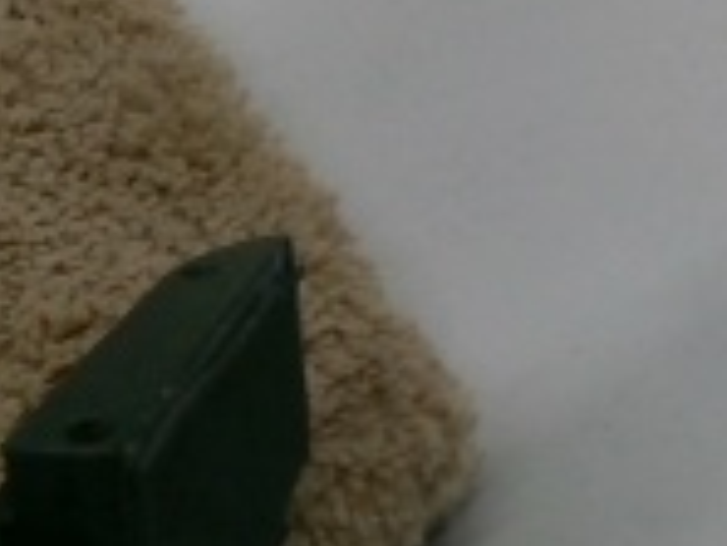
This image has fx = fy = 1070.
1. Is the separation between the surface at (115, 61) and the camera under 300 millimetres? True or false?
true
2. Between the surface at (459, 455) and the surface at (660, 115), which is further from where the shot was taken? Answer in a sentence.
Of the surface at (660, 115) and the surface at (459, 455), the camera is farther from the surface at (660, 115).
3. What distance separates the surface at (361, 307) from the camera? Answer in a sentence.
The camera sees the surface at (361, 307) at a depth of 133 millimetres.
